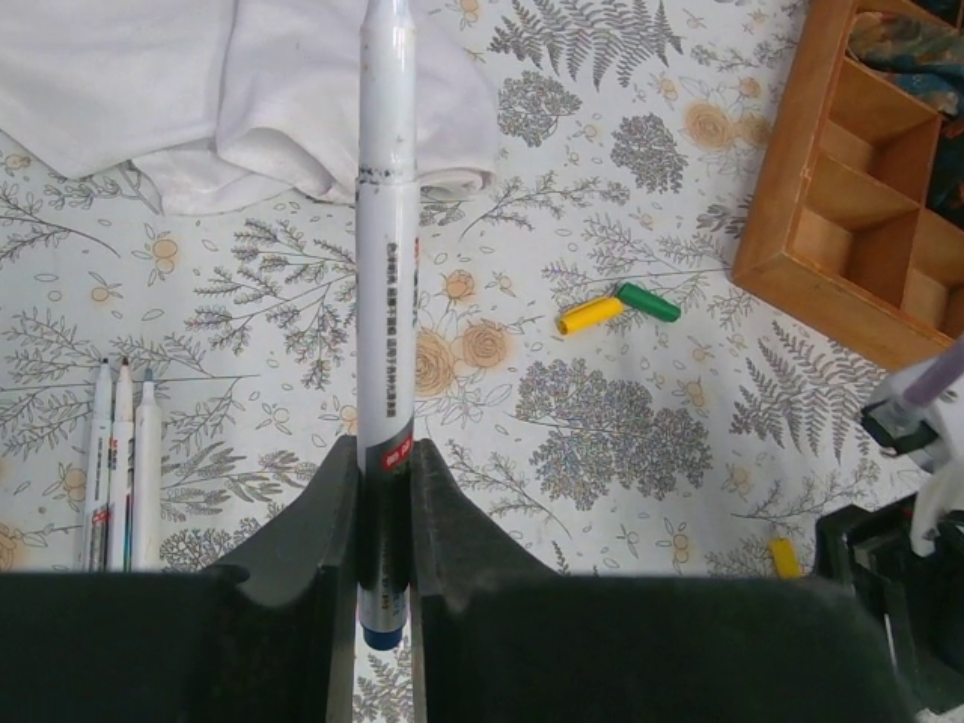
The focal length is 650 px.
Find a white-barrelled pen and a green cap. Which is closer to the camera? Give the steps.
White-barrelled pen: pixel (148, 458), depth ≈ 32.3 cm
Green cap: pixel (640, 300), depth ≈ 40.8 cm
Comparison: 32.3 < 40.8
Closer: white-barrelled pen
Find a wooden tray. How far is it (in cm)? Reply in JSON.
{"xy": [853, 259], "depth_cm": 45.8}
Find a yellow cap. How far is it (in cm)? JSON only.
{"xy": [595, 309], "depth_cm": 39.8}
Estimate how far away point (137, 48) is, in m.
0.358
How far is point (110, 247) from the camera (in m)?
0.353
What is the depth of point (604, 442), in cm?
38.8
